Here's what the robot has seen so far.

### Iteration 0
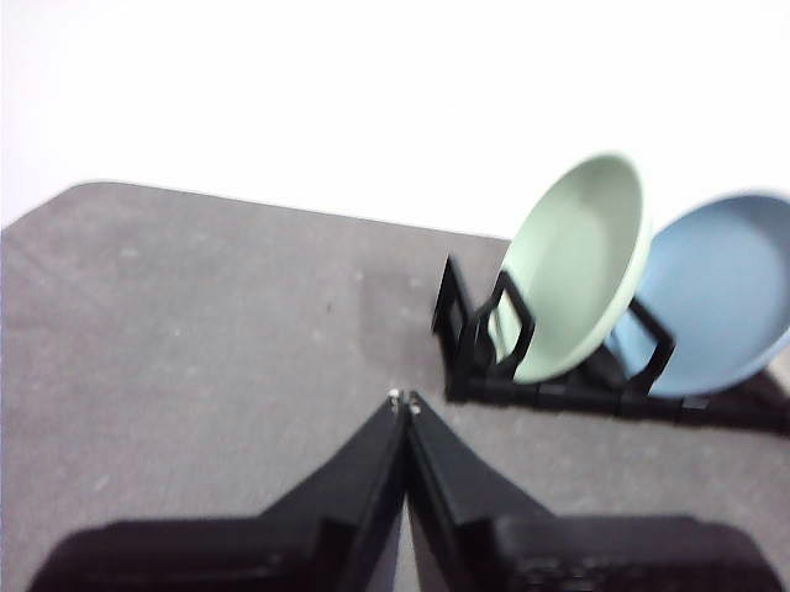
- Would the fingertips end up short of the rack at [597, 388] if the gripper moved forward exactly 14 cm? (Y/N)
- Y.
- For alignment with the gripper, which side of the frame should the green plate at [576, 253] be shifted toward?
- Left.
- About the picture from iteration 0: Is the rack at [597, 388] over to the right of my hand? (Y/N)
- Y.

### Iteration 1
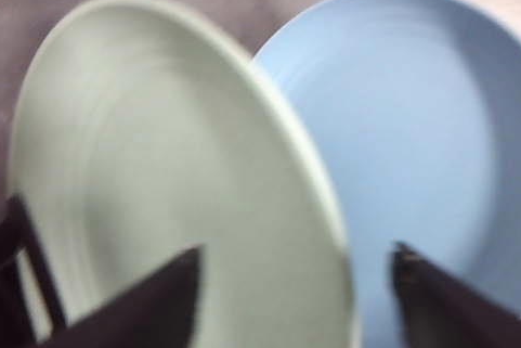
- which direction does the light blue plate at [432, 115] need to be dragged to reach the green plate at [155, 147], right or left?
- Left.
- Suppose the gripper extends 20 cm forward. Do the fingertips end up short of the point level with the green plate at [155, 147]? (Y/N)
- N.
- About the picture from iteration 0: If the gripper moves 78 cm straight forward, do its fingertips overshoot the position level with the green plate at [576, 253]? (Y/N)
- Y.
